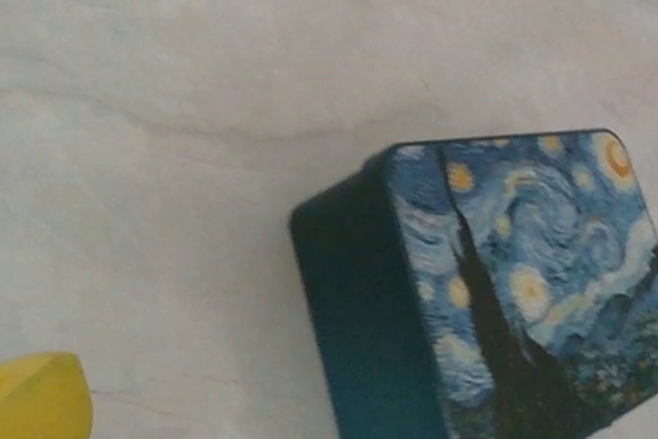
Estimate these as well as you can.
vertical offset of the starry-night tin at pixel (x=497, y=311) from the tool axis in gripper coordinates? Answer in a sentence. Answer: In the gripper's own frame, the vertical correction needed to align with the starry-night tin at pixel (x=497, y=311) is 4.0in down.
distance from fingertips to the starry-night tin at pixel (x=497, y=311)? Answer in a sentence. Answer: The starry-night tin is located 6.8in from the end effector's fingertips.
